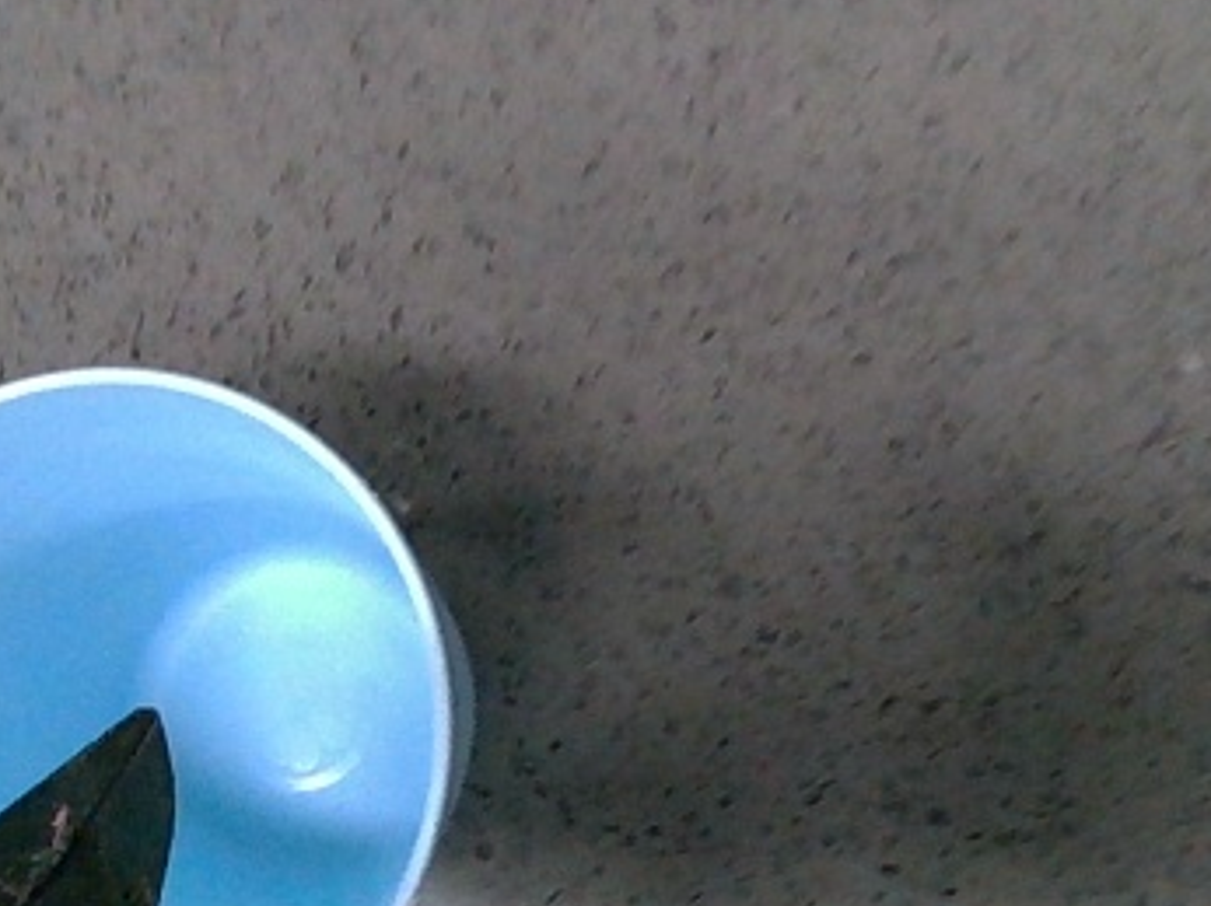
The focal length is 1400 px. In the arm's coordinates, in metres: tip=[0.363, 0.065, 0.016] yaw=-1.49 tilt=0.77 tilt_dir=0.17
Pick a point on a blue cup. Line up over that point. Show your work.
Blue cup: pixel (92, 543)
Going straight down, the gripper lands at: (711, 768)
Error right in the picture ≈ -0.086 m
Error up in the picture ≈ 0.028 m
Picture right, in the arm's axes = (cos(yaw), sin(yaw)) = (cos(-1.49), sin(-1.49)) = (0.081, -0.997)
Picture up, in the arm's axes = (-sin(yaw), cos(yaw)) = (0.997, 0.081)
Move = error right * picture right + error up * picture up = -0.086 * (0.081, -0.997) + 0.028 * (0.997, 0.081) = (0.021, 0.088) m
Target = tip + move = (0.363, 0.065) + (0.021, 0.088) = (0.384, 0.153) m
Length of the move = sqrt(0.021^2 + 0.088^2) = 0.090 m
Lined up to begin with (within 0.02 m)? 0.090 >= 0.02, so no
